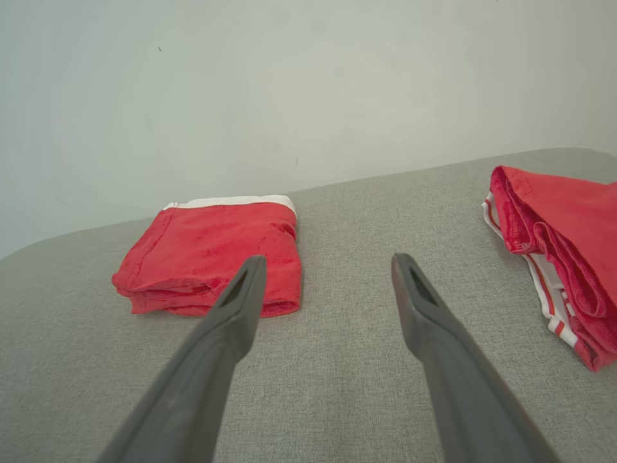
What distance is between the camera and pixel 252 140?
649 millimetres

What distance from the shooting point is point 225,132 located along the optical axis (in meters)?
0.649

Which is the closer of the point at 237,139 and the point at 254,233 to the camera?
the point at 254,233

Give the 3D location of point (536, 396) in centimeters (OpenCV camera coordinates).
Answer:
(13.2, 9.5, 16.1)

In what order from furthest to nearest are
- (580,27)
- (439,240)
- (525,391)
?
(580,27) → (439,240) → (525,391)

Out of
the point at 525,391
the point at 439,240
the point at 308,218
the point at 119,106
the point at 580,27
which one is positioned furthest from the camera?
the point at 119,106

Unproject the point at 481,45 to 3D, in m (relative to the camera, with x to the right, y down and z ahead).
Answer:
(0.286, -0.308, 0.510)

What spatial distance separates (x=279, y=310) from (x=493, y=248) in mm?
192

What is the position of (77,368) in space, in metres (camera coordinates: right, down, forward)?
(-0.196, 0.117, 0.273)

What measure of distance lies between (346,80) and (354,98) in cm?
3.3

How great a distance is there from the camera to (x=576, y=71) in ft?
1.644

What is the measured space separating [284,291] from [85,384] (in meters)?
0.178

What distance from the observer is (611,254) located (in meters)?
0.178

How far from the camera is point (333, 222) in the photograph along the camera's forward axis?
0.362 meters

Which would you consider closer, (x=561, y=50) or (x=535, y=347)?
(x=535, y=347)

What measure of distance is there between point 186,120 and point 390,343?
1.972 ft

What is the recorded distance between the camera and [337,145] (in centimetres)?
62.7

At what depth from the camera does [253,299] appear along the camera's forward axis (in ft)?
0.306

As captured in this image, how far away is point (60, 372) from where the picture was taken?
0.903 feet

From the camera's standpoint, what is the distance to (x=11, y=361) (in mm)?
304

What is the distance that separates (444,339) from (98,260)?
476mm

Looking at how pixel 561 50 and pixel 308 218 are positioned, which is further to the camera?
pixel 561 50

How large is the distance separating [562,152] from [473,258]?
0.323m
